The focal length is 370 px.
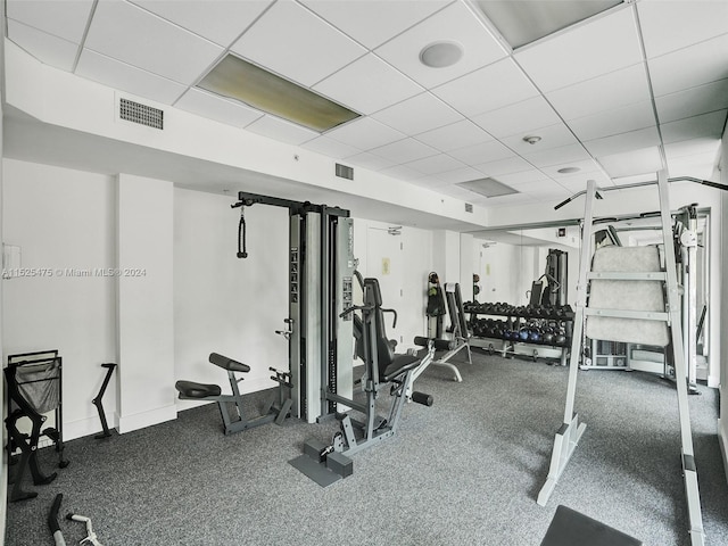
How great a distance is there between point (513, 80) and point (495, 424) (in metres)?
2.87

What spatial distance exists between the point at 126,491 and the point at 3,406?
103cm

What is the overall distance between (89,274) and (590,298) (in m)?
4.04

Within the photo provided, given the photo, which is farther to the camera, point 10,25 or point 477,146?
point 477,146

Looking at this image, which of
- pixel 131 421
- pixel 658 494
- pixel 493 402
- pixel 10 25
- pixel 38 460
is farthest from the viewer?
pixel 493 402

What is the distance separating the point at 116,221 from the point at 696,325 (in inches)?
263

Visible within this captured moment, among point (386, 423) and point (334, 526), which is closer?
point (334, 526)

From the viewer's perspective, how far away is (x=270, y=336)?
4590 mm

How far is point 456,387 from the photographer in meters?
4.55

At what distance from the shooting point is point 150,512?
7.17 ft

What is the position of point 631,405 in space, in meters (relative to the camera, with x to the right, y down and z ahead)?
(2.85, 1.41, 3.91)

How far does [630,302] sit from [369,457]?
83.6 inches

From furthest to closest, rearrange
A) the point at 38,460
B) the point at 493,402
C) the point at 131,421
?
the point at 493,402, the point at 131,421, the point at 38,460

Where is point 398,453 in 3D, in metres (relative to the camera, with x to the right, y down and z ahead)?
(0.27, 1.40, 2.86)

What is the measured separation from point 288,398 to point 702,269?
5.94 meters

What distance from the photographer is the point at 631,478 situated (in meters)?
2.52

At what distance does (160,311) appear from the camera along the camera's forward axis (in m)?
3.46

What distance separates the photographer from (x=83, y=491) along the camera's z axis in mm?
2379

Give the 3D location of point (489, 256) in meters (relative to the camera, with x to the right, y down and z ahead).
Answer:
(2.69, -0.35, 7.89)

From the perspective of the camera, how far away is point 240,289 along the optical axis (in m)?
4.32

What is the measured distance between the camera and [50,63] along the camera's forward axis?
2.18 m

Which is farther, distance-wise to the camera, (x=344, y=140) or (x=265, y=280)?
(x=265, y=280)

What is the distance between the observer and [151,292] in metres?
3.39
